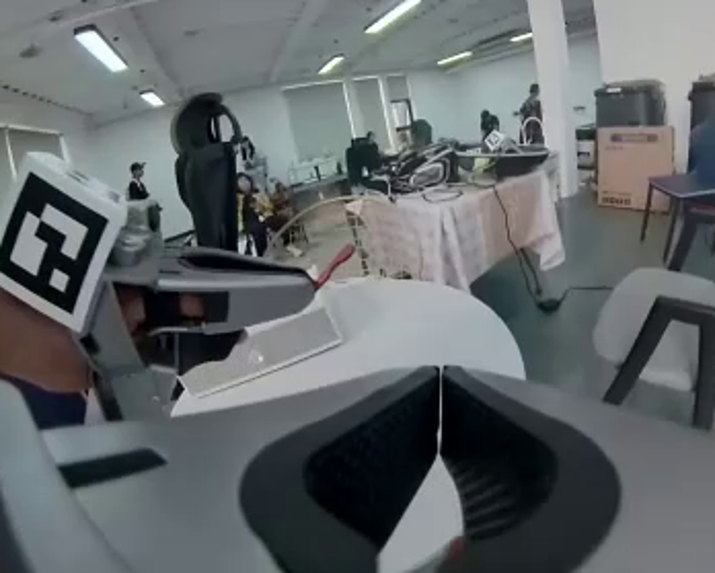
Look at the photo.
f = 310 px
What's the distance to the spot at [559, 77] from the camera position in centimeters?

184.2 cm

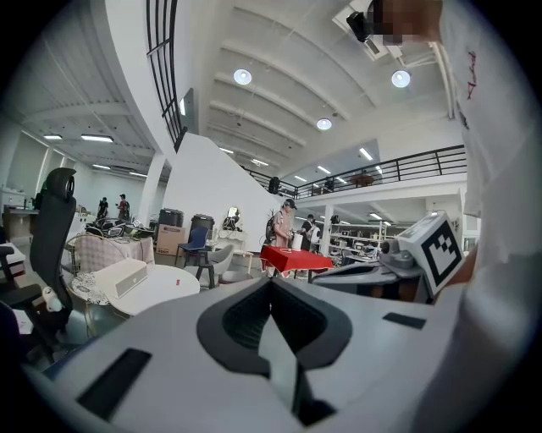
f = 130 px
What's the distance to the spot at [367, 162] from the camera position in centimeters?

587.3 cm

